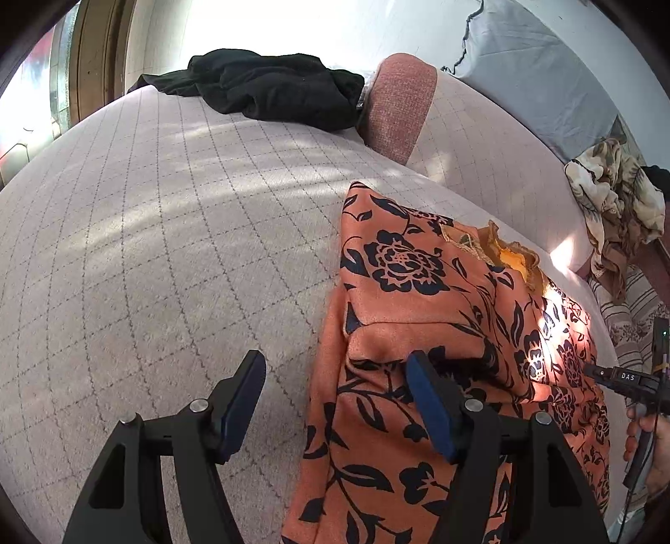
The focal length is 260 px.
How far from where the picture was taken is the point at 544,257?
1.411ft

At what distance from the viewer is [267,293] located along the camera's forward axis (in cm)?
16.2

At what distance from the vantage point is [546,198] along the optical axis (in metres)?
0.428

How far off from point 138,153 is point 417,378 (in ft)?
1.115

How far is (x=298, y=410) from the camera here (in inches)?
4.79

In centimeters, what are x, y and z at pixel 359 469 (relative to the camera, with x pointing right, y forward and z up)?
(1.2, 10.0, -9.8)

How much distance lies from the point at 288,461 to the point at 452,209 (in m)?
0.384

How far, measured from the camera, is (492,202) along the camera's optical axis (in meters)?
0.457

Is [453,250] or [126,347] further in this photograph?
[453,250]

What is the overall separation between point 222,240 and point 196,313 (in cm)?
6.2

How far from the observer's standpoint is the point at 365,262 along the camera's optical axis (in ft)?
0.567

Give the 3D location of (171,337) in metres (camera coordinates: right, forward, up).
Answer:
(-0.091, 0.120, -0.035)

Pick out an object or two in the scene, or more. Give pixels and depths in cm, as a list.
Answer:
- black garment (267, 87): 28.5 cm
- quilted bed (166, 250): 15.3 cm

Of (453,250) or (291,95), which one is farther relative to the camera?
(291,95)

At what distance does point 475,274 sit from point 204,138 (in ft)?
1.123

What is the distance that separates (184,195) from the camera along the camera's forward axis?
191 mm

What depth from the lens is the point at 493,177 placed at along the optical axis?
0.425 meters
